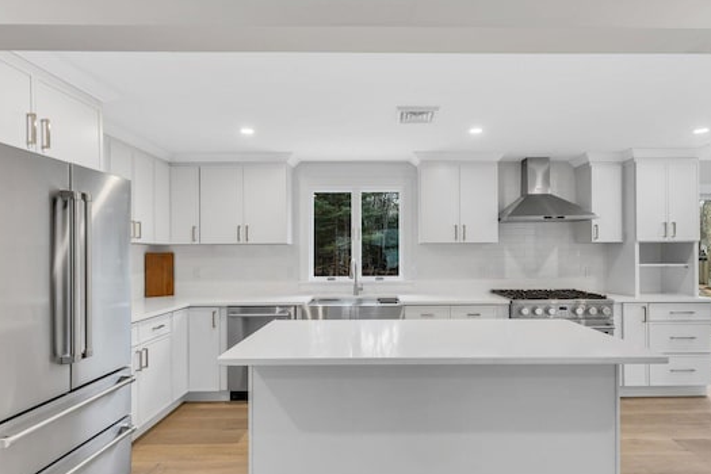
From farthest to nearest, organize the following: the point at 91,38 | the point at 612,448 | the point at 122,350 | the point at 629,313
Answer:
the point at 629,313 > the point at 122,350 > the point at 612,448 > the point at 91,38

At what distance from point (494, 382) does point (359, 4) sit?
1.72m

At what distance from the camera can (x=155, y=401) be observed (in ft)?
12.1

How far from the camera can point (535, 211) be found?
4.47m

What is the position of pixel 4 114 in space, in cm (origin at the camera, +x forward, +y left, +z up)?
(228, 158, 55)

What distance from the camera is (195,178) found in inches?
189

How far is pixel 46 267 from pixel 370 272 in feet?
10.9

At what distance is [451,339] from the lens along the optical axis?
7.73 feet

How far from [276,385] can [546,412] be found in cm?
128

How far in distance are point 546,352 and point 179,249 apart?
4.02 m

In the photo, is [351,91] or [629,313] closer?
[351,91]

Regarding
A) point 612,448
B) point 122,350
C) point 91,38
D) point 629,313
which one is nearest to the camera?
point 91,38

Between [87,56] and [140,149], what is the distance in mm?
1859

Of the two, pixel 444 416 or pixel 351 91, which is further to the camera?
pixel 351 91

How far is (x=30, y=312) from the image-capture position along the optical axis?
206 cm

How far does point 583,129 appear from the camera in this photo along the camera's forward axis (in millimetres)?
3828

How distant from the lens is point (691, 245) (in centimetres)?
457

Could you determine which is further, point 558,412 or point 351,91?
point 351,91

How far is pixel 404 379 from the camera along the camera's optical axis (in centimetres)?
228

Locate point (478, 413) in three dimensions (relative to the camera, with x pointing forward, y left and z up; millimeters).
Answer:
(2273, -589, -843)

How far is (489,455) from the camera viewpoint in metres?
2.27

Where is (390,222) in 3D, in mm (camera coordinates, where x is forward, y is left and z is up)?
(5149, -379, 148)

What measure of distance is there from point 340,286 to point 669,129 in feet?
10.6
